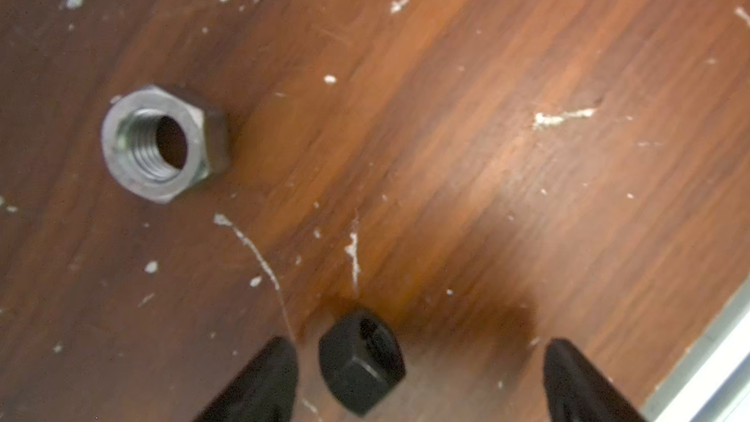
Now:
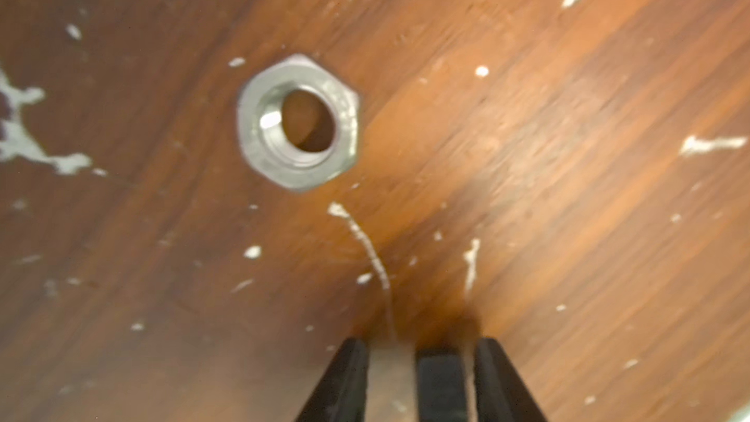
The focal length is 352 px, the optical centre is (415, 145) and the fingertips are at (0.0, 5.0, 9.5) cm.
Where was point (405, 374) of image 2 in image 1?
[312, 372]
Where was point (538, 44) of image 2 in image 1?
[376, 48]
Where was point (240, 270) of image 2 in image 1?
[142, 285]
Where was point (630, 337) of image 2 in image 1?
[527, 315]
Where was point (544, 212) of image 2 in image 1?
[412, 200]
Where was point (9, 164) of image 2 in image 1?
out of view
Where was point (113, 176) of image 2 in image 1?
[23, 211]
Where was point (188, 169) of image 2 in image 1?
[86, 197]
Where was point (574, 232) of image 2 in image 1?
[445, 216]
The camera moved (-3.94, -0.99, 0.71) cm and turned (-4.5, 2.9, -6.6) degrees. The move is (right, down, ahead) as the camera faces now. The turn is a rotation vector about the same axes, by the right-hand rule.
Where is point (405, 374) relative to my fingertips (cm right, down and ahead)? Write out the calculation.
In image 1: (312, 372)
Lens distortion: small
With the camera's turn undone = (312, 372) rotated by (4.5, -2.9, 6.6) degrees = (274, 325)
Parallax in x = 274 - 405 = -131 px
Pixels from centre = 274 - 415 = -141 px
Depth = (focal length · move right - pixels from centre · move ahead) / parallax = (352 · (-3.94) - (-141) · 0.71) / (-131) = (-1386.88 - (-100.11)) / (-131) = -1286.77 / (-131) = 9.8 cm
Right of the camera ≈ -0.3 cm
Down from the camera ≈ 5.9 cm
Offset = (right, down, depth) - fingertips = (-0.3, 5.9, 9.8) - (0.0, 5.0, 9.5) = (-0.3, 0.9, 0.3) cm
Is that point where the fingertips would close? yes
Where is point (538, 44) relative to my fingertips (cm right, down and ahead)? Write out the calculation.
In image 1: (376, 48)
Lens distortion: small
With the camera's turn undone = (376, 48) rotated by (4.5, -2.9, 6.6) degrees = (370, 12)
Parallax in x = 370 - 538 = -168 px
Pixels from centre = 370 - 415 = -45 px
Depth = (focal length · move right - pixels from centre · move ahead) / parallax = (352 · (-3.94) - (-45) · 0.71) / (-168) = (-1386.88 - (-31.95)) / (-168) = -1354.93 / (-168) = 8.1 cm
Right of the camera = (x - centre x) · depth / focal length = (538 - 415) · 8.1 / 352 = 2.8 cm
Down from the camera = (y - centre y) · depth / focal length = (44 - 145) · 8.1 / 352 = -2.3 cm
Offset = (right, down, depth) - fingertips = (2.8, -2.3, 8.1) - (0.0, 5.0, 9.5) = (2.8, -7.3, -1.4) cm
Is that point where the fingertips would close? no
